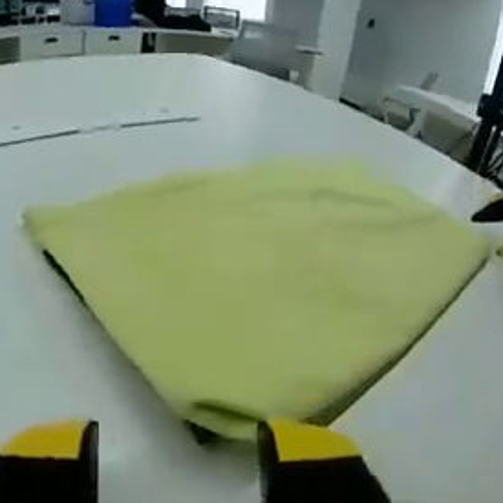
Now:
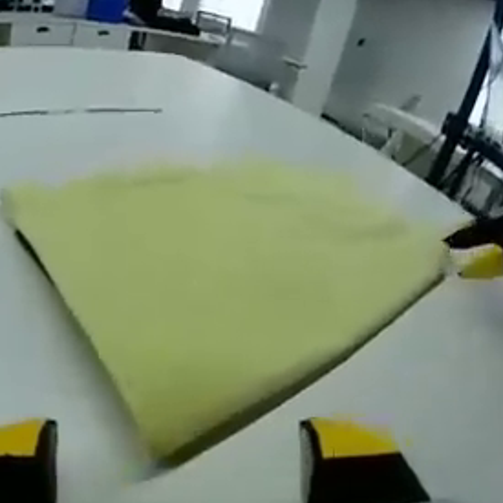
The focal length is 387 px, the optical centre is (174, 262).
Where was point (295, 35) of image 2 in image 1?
[305, 22]
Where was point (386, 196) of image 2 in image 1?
[441, 193]
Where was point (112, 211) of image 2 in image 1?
[172, 254]
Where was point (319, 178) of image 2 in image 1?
[376, 182]
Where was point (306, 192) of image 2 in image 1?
[369, 202]
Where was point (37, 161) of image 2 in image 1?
[72, 195]
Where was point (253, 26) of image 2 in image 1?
[262, 17]
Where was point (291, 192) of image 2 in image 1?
[356, 205]
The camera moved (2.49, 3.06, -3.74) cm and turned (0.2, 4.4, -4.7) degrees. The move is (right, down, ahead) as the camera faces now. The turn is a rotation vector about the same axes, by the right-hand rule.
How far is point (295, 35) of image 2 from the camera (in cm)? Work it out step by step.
Match in image 1: (305, 22)
Lens distortion: too large to triangulate
Depth ≈ 369.7 cm
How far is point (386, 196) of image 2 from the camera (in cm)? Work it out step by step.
Match in image 1: (441, 193)
Lens distortion: too large to triangulate
Depth ≈ 46.4 cm
